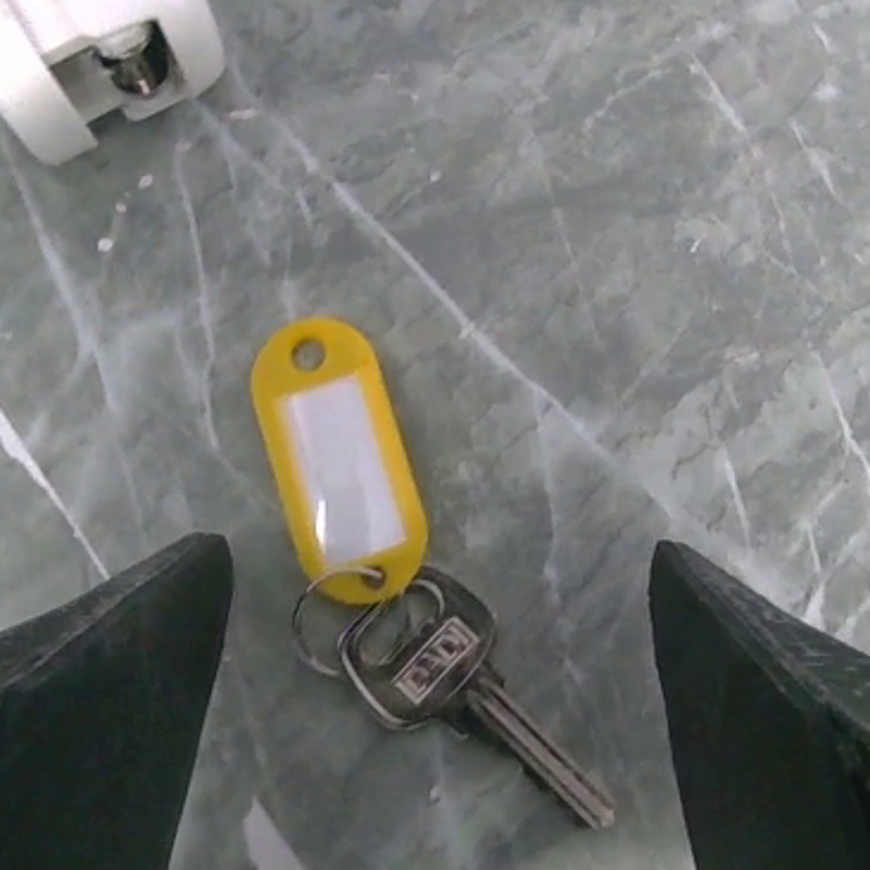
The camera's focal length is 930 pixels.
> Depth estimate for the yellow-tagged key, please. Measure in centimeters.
15.4 centimetres.
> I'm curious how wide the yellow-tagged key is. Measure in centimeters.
2.1 centimetres.
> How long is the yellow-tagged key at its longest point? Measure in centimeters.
4.8 centimetres.
